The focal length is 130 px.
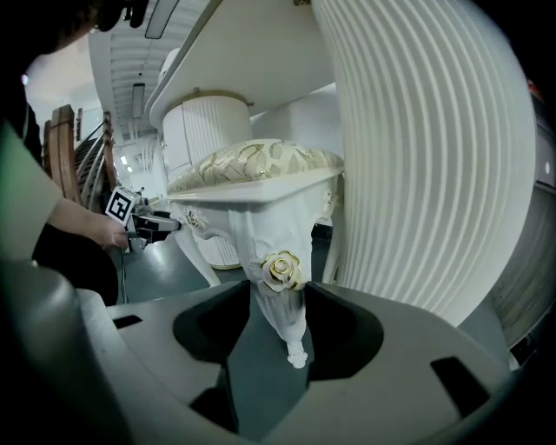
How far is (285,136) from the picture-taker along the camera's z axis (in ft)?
1.993

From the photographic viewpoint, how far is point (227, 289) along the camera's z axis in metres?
0.074

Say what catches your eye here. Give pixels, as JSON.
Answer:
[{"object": "matching rose", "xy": [283, 270]}]

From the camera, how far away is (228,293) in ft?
0.237
